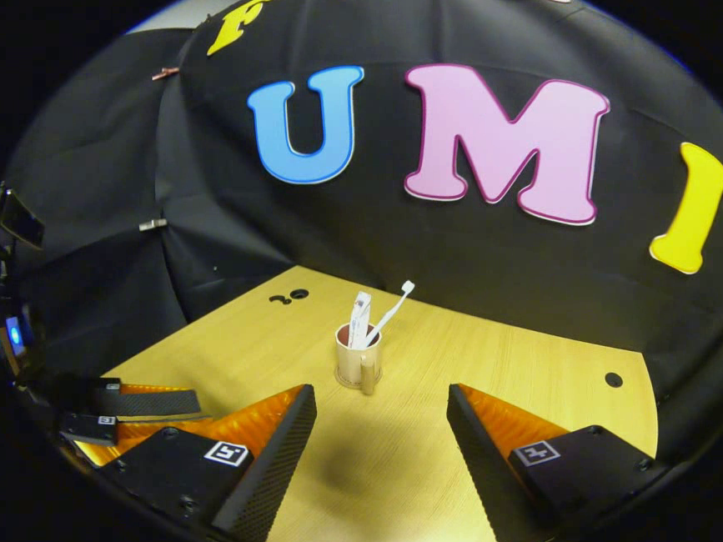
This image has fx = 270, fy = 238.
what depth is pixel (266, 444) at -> Estimated at 0.081 meters.
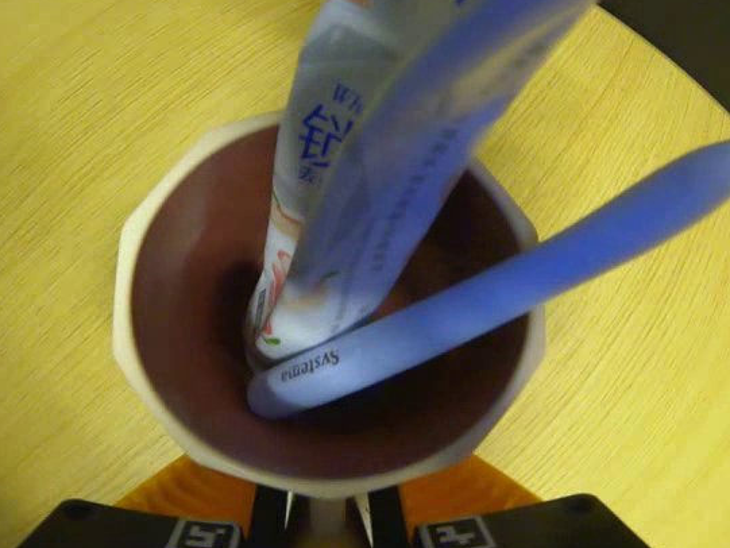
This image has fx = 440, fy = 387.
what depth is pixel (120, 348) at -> Estimated at 0.070 meters.
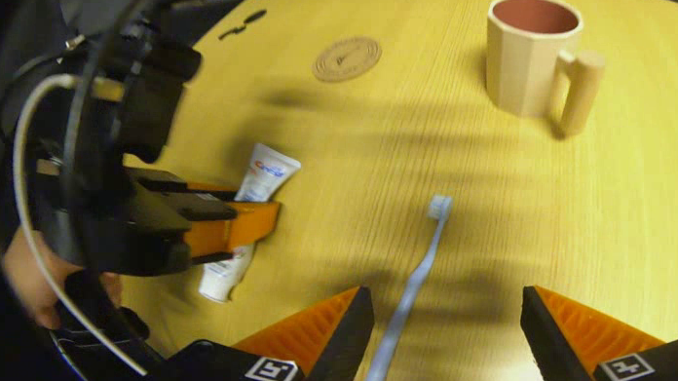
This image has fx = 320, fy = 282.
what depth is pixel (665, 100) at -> Estimated at 0.173 meters.
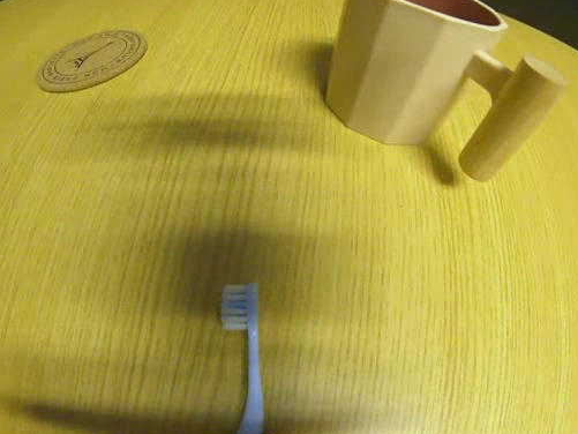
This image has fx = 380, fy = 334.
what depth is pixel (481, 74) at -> Estimated at 0.141 meters.
